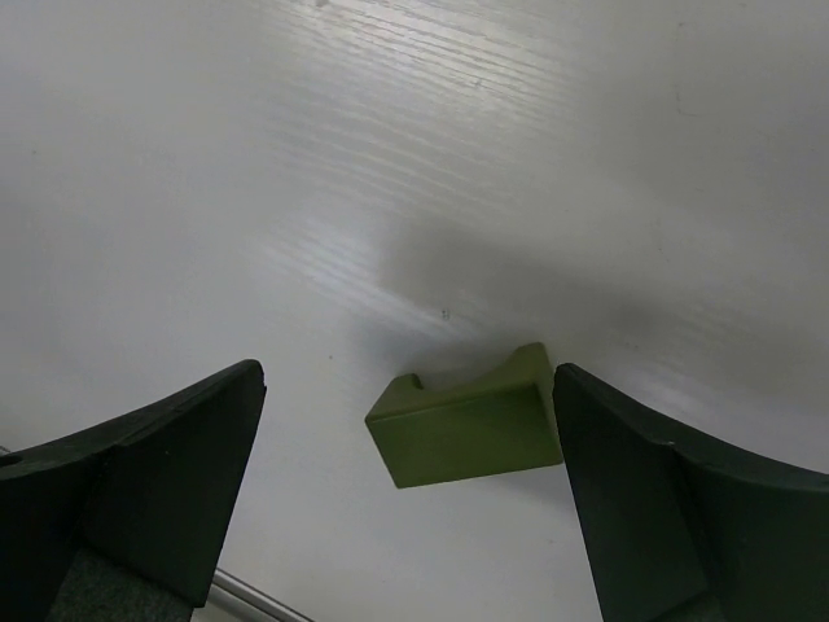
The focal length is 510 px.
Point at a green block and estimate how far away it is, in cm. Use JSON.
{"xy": [490, 426], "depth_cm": 15.4}
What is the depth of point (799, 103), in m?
0.128
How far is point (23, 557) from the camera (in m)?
0.063
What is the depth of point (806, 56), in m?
0.124
